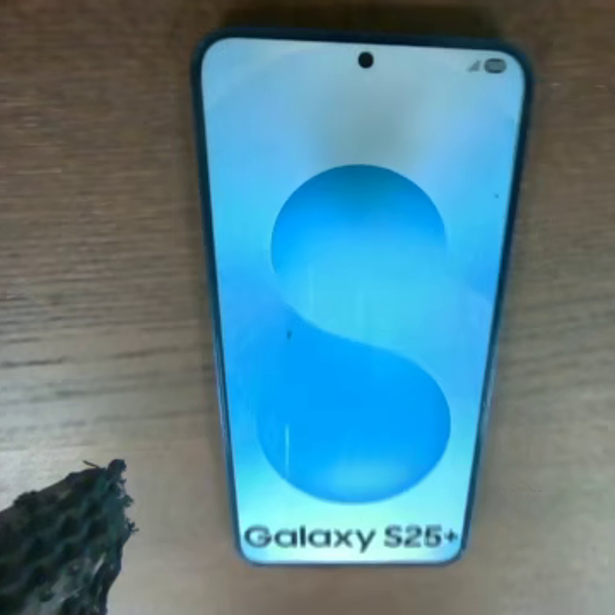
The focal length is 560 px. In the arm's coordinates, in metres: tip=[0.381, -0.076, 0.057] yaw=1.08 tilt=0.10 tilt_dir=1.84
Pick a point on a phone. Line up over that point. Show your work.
Phone: at (361, 128)
Where the gripper would land: (372, 350)
Gap right in the image ≈ -0.002 m
Gap up in the image ≈ 0.057 m
Image right, in the arm's axes = (cos(yaw), sin(yaw)) = (cos(1.08), sin(1.08)) = (0.471, 0.882)
Image up, in the arm's axes = (-sin(yaw), cos(yaw)) = (-0.882, 0.471)
Move = gap right * image right + gap up * image up = -0.002 * (0.471, 0.882) + 0.057 * (-0.882, 0.471) = (-0.051, 0.025) m
Goal = tip + move = (0.381, -0.076) + (-0.051, 0.025) = (0.330, -0.051) m
Length of the move = sqrt((-0.051)^2 + 0.025^2) = 0.057 m
Lined up before moving (within 0.02 m)? 0.057 >= 0.02, so no
